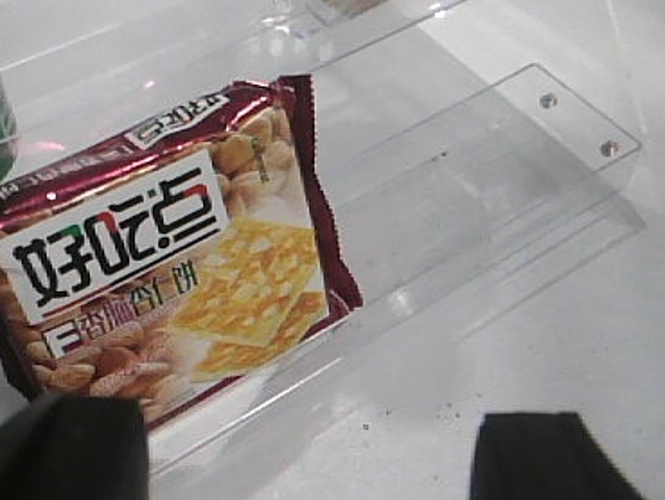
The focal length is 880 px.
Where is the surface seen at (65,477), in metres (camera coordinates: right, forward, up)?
(-0.029, 0.096, -0.025)

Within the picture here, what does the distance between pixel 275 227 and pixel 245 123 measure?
0.046 meters

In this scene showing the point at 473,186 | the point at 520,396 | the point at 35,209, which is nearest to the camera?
the point at 35,209

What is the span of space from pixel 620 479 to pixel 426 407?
0.294 metres

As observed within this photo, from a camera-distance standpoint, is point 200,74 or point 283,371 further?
point 200,74

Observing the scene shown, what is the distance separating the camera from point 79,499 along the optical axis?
9.2cm

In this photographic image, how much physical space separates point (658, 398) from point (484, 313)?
85 millimetres

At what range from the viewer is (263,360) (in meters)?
0.374

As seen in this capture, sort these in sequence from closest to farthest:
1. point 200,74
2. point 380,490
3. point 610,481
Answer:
1. point 610,481
2. point 380,490
3. point 200,74

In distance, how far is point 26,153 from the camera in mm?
314

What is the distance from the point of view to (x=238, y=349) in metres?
0.362

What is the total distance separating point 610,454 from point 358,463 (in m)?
0.107

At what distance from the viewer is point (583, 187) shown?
0.472 m

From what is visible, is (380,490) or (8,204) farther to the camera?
(380,490)

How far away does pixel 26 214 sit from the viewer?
288 mm

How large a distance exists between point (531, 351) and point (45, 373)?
0.216 m

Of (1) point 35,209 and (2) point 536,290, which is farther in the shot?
(2) point 536,290

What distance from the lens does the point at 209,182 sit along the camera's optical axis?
31.8 centimetres

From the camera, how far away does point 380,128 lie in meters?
0.499

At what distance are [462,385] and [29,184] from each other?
206 mm

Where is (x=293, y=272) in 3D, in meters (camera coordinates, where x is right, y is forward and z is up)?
(-0.016, 0.361, -0.009)

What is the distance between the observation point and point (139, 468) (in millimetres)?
110

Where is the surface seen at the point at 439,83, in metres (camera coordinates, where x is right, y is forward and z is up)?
(0.063, 0.524, 0.098)
